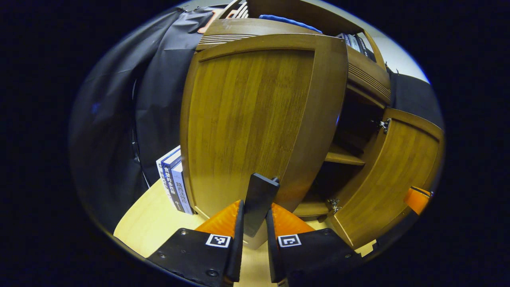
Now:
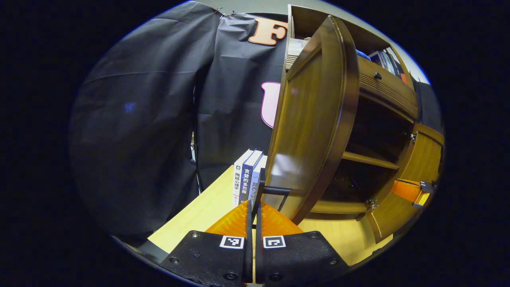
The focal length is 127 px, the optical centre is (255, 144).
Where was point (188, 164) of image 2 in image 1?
[132, 163]
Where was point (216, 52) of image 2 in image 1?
[160, 46]
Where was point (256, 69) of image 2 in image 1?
hidden
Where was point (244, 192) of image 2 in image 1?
[172, 192]
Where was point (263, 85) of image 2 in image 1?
hidden
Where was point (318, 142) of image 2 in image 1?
on the gripper
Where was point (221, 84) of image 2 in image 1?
[159, 77]
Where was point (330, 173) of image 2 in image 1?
on the gripper
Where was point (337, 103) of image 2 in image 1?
on the gripper
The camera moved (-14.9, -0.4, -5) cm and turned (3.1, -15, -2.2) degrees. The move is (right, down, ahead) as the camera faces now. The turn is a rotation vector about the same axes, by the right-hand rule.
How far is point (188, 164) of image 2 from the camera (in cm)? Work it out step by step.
Match in image 1: (132, 163)
Lens distortion: too large to triangulate
Depth ≈ 62.6 cm
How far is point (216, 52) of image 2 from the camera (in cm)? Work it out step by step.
Match in image 1: (160, 46)
Lens distortion: too large to triangulate
Depth ≈ 47.0 cm
